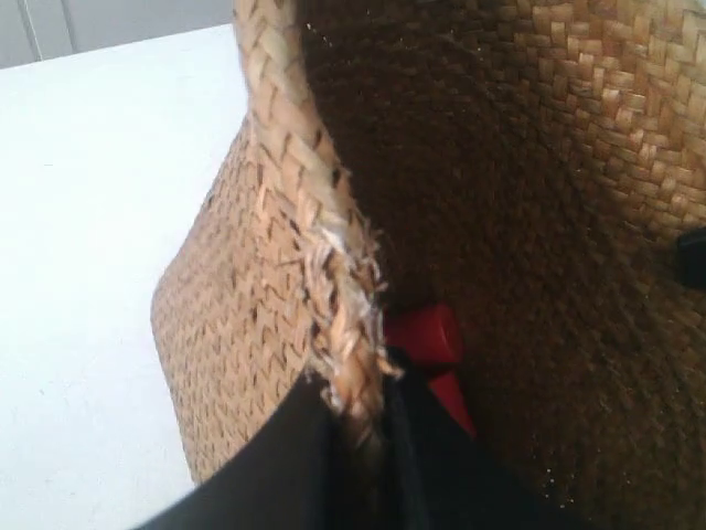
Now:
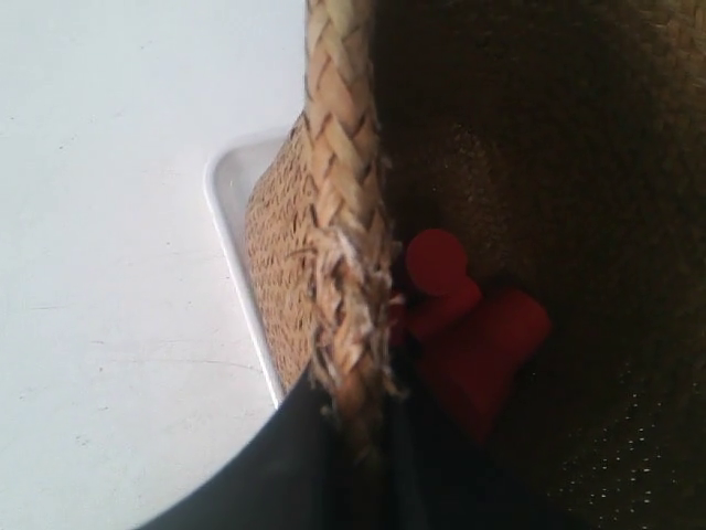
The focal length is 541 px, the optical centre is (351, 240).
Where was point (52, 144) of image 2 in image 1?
[201, 170]
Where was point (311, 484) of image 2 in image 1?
on the gripper
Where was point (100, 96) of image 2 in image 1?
[226, 146]
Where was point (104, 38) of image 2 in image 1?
[224, 120]
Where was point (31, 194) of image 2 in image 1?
[192, 195]
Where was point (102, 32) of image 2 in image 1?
[222, 117]
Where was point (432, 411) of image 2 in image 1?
on the gripper
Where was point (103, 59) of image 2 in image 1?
[225, 129]
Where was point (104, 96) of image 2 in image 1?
[228, 146]
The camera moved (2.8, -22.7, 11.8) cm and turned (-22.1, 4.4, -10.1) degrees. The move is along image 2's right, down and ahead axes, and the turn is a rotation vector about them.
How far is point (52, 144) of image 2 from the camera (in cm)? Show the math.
In image 1: (201, 170)
Lens distortion: small
Without the rotation = (201, 170) rotated by (22.1, -4.4, 10.1) degrees = (166, -106)
Parallax in y = -106 - 144 = -250 px
Pixels from centre = -106 - 240 = -346 px
Depth = (focal length * move down - pixels from centre * move ahead) / parallax = (541 * (-22.7) - (-346) * 11.8) / (-250) = (-12280.7 - (-4082.8)) / (-250) = -8197.9 / (-250) = 32.8 cm
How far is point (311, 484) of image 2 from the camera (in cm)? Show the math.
In image 1: it moves with the camera, so can't triangulate
Estimated depth ≈ 6.8 cm
